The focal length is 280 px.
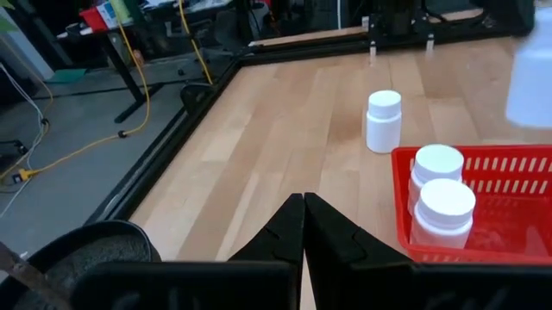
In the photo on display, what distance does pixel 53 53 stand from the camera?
131.12 inches

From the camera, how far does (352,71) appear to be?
52.0 cm

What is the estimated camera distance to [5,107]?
128.08 inches

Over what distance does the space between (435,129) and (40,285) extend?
40.6cm

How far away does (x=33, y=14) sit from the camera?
3.08 meters

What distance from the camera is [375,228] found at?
0.27 m

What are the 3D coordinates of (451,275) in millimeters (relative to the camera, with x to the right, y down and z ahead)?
(21, 15, 34)

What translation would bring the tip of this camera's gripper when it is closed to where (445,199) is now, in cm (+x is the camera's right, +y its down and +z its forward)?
(10.8, 1.0, 8.6)

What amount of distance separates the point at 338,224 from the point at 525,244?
0.797ft

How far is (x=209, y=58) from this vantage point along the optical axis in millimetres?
2623

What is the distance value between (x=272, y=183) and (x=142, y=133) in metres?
2.06

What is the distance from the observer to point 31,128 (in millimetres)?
2634

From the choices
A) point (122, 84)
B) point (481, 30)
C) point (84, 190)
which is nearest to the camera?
point (481, 30)

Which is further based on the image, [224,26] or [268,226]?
[224,26]

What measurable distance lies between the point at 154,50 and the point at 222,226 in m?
3.44

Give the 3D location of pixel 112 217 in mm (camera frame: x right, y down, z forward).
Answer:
(-201, 73, 336)

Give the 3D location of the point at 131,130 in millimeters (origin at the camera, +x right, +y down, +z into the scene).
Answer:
(-1153, -213, 2178)

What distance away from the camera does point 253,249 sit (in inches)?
2.47

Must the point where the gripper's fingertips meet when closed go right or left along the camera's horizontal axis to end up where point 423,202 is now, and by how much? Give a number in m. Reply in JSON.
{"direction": "right", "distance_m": 0.094}

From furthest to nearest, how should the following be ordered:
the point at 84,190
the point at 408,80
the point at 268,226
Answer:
the point at 84,190
the point at 408,80
the point at 268,226

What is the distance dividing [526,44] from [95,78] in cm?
409.0

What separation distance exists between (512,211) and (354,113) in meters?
0.23

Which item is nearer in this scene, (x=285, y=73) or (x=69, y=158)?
(x=285, y=73)

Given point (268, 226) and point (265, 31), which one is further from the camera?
point (265, 31)

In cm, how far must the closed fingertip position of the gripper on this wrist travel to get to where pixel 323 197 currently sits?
20.7

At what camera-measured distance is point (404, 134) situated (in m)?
0.36

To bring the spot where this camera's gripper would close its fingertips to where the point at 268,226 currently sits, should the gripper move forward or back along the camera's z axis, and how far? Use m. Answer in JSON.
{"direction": "back", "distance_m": 0.035}
